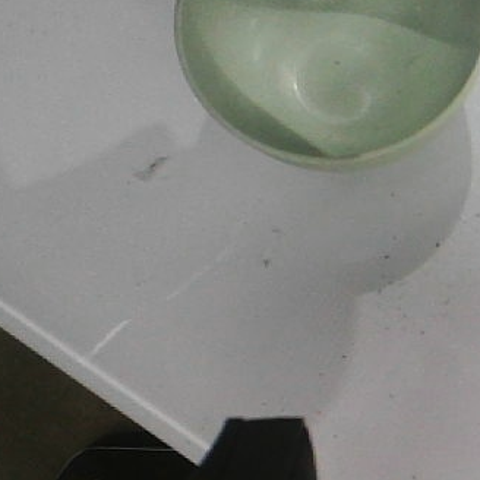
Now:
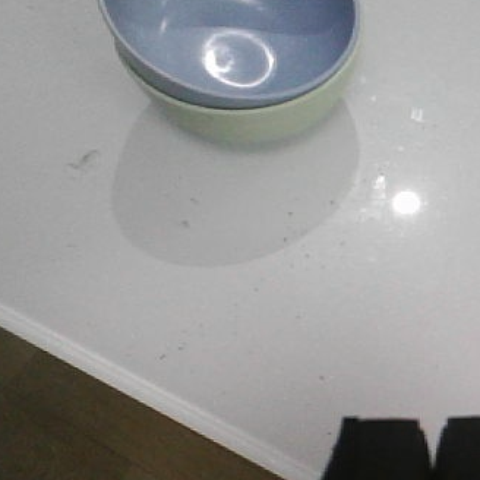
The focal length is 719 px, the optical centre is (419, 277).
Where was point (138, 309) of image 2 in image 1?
[212, 371]
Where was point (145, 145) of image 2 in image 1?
[221, 153]
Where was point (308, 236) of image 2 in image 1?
[406, 288]
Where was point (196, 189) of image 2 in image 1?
[279, 217]
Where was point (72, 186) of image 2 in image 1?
[139, 205]
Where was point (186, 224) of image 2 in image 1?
[267, 263]
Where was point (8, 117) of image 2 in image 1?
[65, 106]
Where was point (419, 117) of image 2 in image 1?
out of view
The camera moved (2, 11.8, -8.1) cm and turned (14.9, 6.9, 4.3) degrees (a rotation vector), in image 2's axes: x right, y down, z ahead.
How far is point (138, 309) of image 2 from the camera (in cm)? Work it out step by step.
In image 1: (212, 371)
Lens distortion: small
Corrected for the turn = (212, 371) rotated by (-14.9, -6.9, -4.3) degrees = (110, 603)
Shift in y = 603 - 309 = 294 px
Pixels from centre = 603 - 277 = 326 px
Depth = (focal length * move down - pixels from centre * move ahead) / shift = (719 * 11.8 - 326 * (-8.1)) / 294 = (8484.2 - (-2640.6)) / 294 = 11124.8 / 294 = 37.8 cm
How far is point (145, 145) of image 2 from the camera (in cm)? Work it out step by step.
In image 1: (221, 153)
Lens distortion: small
Corrected for the turn = (221, 153) rotated by (-14.9, -6.9, -4.3) degrees = (124, 359)
Shift in y = 359 - 145 = 214 px
Pixels from centre = 359 - 277 = 82 px
Depth = (focal length * move down - pixels from centre * move ahead) / shift = (719 * 11.8 - 82 * (-8.1)) / 214 = (8484.2 - (-664.2)) / 214 = 9148.4 / 214 = 42.7 cm
